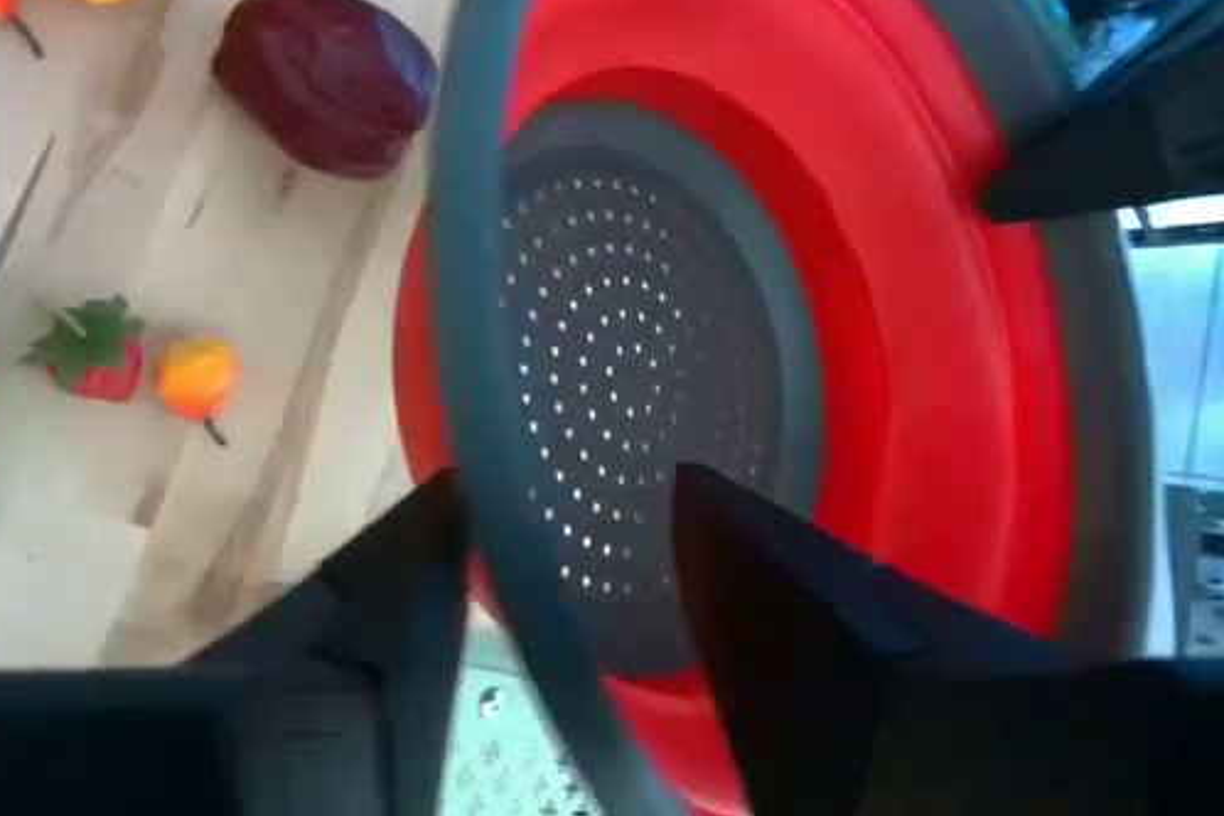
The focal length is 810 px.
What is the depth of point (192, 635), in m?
0.322
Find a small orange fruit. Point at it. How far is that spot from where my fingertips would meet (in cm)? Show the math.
Where the fingertips would meet: pixel (593, 508), depth: about 10.9 cm
Small orange fruit: pixel (200, 364), depth: about 29.7 cm
Ahead = object depth - fingertip depth = 29.7 - 10.9 = 18.8 cm
Right of the fingertips: about -12.7 cm
Down from the fingertips: about -2.1 cm
Distance = sqrt(ahead^2 + right^2 + down^2) = sqrt(18.8^2 + (-12.7)^2 + (-2.1)^2) = 22.8 cm
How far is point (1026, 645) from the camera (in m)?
0.060
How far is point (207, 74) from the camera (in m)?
0.319
